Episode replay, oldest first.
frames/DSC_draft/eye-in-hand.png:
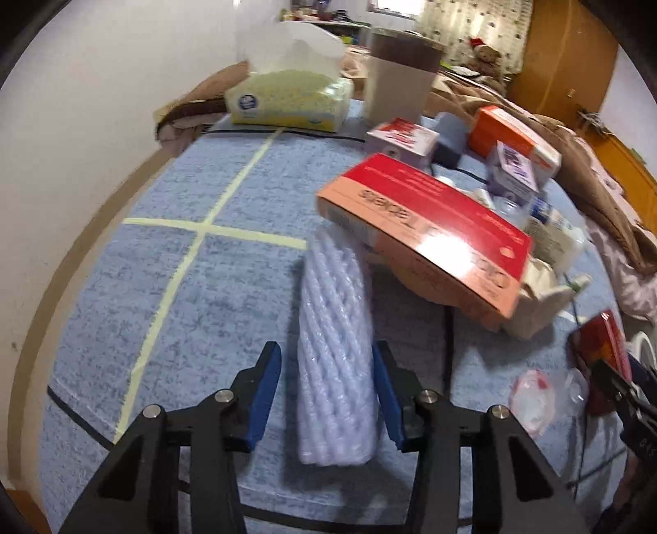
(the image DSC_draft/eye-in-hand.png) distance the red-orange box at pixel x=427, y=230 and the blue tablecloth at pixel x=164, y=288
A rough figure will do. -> Approximately 0.15 m
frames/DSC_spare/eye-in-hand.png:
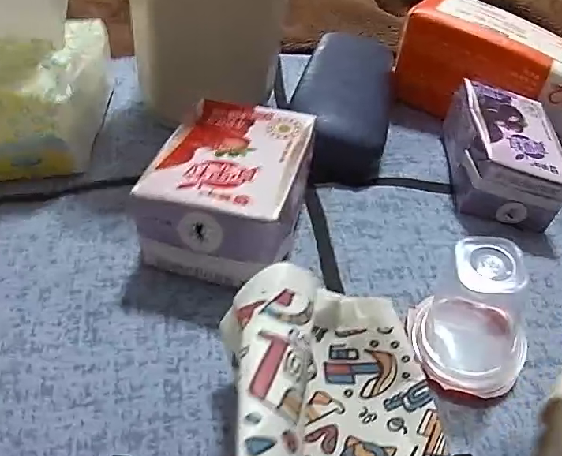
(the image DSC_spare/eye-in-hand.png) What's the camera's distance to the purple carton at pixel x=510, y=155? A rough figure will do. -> Approximately 0.20 m
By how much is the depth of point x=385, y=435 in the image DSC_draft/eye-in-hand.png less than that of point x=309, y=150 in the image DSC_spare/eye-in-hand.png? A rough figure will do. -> 0.08 m
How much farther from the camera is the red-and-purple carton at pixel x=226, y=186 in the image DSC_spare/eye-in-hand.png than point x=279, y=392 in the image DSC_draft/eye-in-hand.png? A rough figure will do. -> 0.05 m
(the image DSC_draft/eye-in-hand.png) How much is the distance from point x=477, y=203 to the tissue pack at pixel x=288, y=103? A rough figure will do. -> Approximately 0.21 m
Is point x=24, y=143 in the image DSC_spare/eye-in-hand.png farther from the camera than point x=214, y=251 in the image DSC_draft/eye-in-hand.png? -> Yes
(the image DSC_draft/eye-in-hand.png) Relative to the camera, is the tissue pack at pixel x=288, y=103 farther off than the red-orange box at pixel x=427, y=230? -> Yes
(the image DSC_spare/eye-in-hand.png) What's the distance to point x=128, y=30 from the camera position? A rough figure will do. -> Approximately 0.50 m
